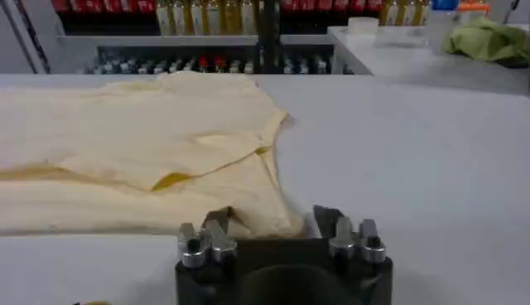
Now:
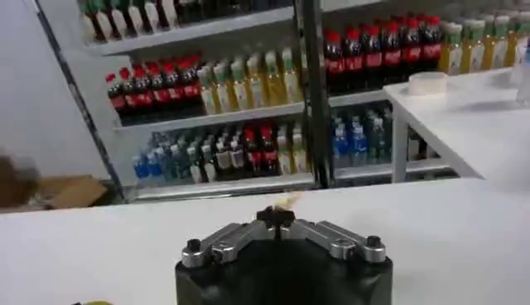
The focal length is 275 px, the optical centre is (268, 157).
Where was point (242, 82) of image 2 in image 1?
[199, 5]
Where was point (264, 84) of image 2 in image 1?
[221, 11]
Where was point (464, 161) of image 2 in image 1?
[369, 70]
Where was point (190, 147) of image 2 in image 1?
[141, 68]
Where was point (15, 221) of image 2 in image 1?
out of view
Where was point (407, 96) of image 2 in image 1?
[345, 35]
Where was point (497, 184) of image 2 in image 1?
[384, 80]
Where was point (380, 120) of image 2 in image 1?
[324, 64]
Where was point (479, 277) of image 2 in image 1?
[351, 114]
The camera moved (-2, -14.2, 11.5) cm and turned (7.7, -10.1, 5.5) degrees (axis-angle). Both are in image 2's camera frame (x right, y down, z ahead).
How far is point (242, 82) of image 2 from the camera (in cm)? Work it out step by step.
Same point in image 1: (199, 5)
Lens distortion: small
Corrected for the turn = (199, 5) rotated by (-7.7, 10.1, -5.5) degrees = (240, 58)
Shift in y = 58 − 82 = -24 px
Pixels from centre = 58 − 157 = -99 px
Depth = (focal length × move down − pixels from centre × move ahead) / shift = (275 × (-14.2) − (-99) × 11.5) / (-24) = (-3905 − (-1138.5)) / (-24) = -2766.5 / (-24) = 115.3 cm
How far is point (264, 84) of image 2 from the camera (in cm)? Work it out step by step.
Same point in image 1: (221, 11)
Lens distortion: small
Corrected for the turn = (221, 11) rotated by (-7.7, 10.1, -5.5) degrees = (260, 60)
Shift in y = 60 − 84 = -24 px
Pixels from centre = 60 − 157 = -97 px
Depth = (focal length × move down − pixels from centre × move ahead) / shift = (275 × (-14.2) − (-97) × 11.5) / (-24) = (-3905 − (-1115.5)) / (-24) = -2789.5 / (-24) = 116.2 cm
